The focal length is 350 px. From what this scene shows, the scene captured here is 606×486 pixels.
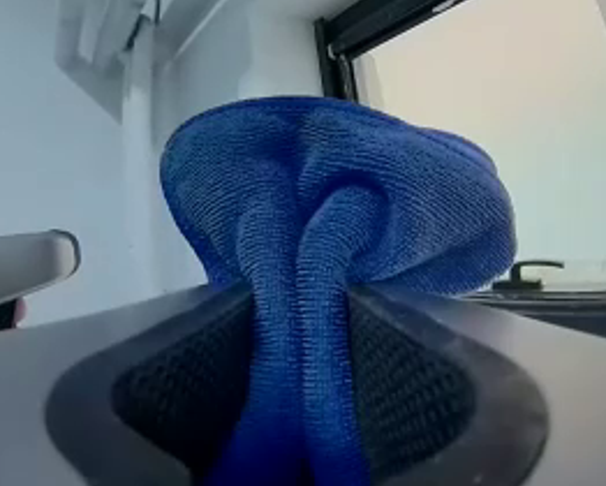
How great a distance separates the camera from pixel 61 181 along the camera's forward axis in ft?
4.834

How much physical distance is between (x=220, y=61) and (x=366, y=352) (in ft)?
3.723

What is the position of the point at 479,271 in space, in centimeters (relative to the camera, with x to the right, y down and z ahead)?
(6.3, 1.3, 12.4)

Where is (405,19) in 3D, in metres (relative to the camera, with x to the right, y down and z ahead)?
(0.278, -0.555, 0.750)

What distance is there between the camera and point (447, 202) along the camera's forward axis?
11.2cm

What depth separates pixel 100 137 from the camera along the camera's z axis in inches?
60.86

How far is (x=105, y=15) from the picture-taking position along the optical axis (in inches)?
40.51

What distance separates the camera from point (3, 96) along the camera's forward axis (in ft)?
4.078

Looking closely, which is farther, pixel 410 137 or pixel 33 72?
pixel 33 72

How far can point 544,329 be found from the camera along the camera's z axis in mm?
77

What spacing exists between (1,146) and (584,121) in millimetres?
2110

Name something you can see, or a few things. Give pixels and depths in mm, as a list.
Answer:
- cloth [320, 258]: 110 mm

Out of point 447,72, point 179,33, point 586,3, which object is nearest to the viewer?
point 586,3

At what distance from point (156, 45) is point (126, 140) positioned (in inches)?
18.34

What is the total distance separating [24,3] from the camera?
1.181 meters

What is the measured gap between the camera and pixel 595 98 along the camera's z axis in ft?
1.812

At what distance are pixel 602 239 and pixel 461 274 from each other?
749 millimetres

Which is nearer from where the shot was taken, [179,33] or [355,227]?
[355,227]
